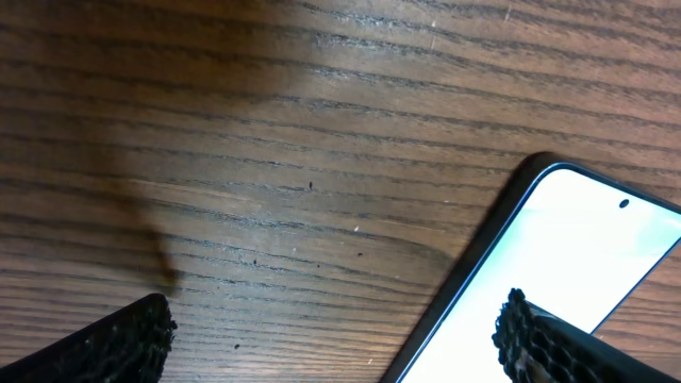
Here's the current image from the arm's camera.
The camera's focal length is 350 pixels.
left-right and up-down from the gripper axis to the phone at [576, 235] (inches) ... 3.1 right / 0.4 up
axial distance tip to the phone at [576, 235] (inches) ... 1.0
